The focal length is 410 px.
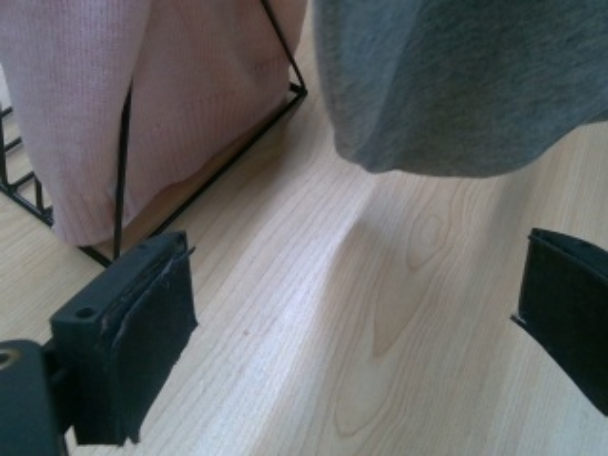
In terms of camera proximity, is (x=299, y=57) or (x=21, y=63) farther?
(x=299, y=57)

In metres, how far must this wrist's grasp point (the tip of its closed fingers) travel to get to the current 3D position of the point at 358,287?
0.124

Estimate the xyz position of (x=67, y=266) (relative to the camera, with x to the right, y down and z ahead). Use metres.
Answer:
(-0.132, 0.022, 0.232)

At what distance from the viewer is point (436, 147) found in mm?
165

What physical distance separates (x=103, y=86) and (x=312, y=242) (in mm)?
138

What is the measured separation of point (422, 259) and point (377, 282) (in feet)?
0.108

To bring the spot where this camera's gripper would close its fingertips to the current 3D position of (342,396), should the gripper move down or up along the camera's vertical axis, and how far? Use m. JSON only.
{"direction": "down", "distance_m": 0.075}

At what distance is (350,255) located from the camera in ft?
0.801

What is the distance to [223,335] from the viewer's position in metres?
0.215

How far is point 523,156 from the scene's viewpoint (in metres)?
0.156

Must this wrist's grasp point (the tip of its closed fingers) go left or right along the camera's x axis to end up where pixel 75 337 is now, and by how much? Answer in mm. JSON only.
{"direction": "left", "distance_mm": 47}

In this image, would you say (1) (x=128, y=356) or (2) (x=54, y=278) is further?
(2) (x=54, y=278)

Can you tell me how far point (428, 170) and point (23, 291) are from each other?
217 mm

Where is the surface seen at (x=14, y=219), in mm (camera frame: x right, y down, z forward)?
(-173, -5, 247)

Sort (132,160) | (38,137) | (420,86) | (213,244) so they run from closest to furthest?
1. (420,86)
2. (38,137)
3. (132,160)
4. (213,244)

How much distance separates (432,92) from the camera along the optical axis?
0.146m

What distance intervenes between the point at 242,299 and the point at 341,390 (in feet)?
0.231

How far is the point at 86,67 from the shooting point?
147 mm

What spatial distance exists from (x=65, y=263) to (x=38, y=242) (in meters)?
0.023

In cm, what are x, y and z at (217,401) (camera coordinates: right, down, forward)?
(-4.1, 8.3, 19.7)

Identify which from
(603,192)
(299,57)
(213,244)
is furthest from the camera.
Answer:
(299,57)

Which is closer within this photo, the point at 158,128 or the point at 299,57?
the point at 158,128

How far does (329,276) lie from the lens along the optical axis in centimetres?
23.6

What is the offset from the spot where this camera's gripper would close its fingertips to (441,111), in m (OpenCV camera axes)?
(0.039, -0.051, 0.038)

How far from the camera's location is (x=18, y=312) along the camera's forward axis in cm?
21.7

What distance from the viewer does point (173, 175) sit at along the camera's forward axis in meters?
0.248

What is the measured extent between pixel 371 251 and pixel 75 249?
17.1 centimetres
